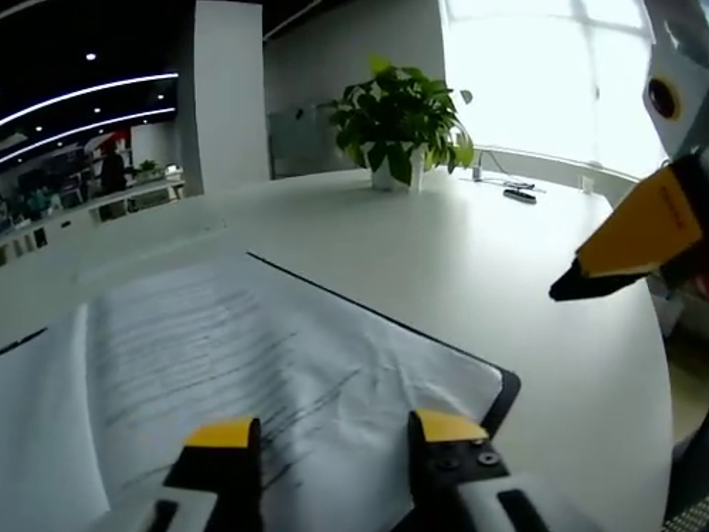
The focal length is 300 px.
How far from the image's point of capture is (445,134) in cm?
66.8

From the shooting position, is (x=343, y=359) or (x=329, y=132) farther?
(x=329, y=132)

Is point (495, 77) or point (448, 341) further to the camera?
point (495, 77)

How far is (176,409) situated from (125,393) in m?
0.038

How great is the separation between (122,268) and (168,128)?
6.683 meters

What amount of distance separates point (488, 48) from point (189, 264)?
8.278 ft

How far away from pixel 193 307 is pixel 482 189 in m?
0.863

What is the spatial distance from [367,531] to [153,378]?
13.5 centimetres

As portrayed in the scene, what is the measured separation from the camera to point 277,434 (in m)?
0.107

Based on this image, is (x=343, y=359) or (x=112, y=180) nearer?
(x=343, y=359)

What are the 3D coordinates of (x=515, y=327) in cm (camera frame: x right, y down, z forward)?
(11.9, 4.3, 19.4)

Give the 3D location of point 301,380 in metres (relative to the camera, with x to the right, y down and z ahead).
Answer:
(-0.026, 0.057, 0.138)

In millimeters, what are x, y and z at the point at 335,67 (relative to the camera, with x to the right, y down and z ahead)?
(-166, -2140, 2696)

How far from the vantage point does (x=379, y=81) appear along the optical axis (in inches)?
26.26

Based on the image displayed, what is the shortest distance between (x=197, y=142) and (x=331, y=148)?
1.345 meters

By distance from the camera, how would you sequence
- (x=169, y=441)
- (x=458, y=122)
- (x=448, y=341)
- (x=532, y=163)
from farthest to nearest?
(x=532, y=163)
(x=458, y=122)
(x=448, y=341)
(x=169, y=441)

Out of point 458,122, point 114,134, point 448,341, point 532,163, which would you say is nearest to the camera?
point 448,341

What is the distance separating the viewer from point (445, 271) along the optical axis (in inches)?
11.25

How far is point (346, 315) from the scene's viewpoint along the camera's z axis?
0.633 feet

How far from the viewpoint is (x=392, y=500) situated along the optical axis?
0.262 feet

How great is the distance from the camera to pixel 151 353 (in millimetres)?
149

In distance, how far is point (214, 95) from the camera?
2186 mm

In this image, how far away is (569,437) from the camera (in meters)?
0.101
